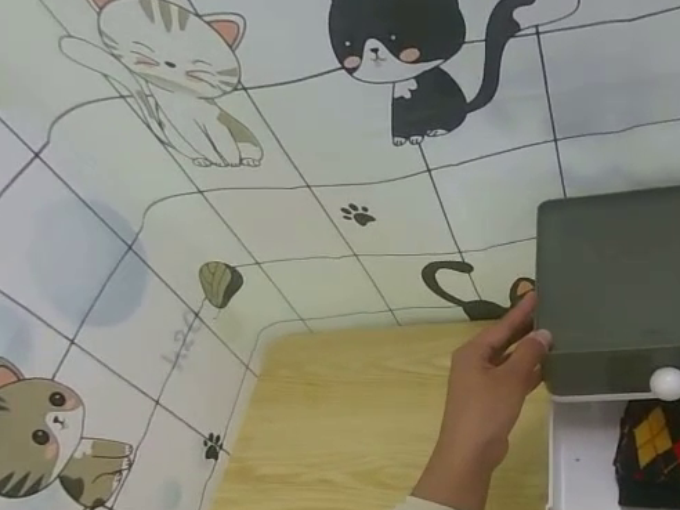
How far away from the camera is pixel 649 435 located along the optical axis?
48.8 cm

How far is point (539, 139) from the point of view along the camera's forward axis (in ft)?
1.920

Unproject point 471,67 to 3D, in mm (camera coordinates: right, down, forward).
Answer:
(106, -166, 544)

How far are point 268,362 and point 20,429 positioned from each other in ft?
1.122

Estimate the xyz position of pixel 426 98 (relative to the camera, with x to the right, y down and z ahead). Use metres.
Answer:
(0.073, -0.144, 0.571)

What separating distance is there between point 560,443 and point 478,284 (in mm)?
242

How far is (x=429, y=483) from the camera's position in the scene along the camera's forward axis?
0.440 metres

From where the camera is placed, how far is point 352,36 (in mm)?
539

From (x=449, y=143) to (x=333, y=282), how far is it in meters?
0.262

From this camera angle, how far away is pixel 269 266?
783 mm

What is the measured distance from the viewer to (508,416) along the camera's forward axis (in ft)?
1.465

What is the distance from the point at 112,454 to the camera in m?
0.616

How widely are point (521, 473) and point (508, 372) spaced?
9.62 inches

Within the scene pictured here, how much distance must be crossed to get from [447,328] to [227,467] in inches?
12.54

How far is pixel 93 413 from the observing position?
1.996 feet

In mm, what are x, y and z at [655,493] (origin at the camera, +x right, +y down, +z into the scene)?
(250, 211, 469)

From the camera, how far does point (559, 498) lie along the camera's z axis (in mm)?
515
